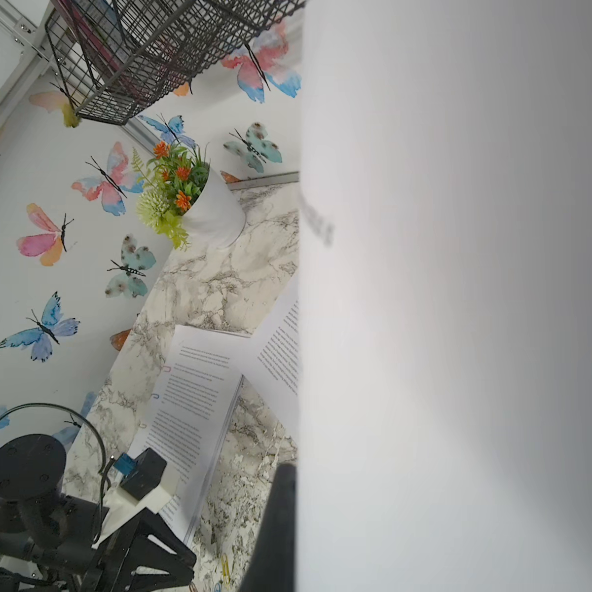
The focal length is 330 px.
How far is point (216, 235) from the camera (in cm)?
62.4
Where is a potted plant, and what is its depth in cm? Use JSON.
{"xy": [186, 204], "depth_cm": 56.4}
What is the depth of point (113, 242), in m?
0.789
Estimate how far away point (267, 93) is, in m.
0.507
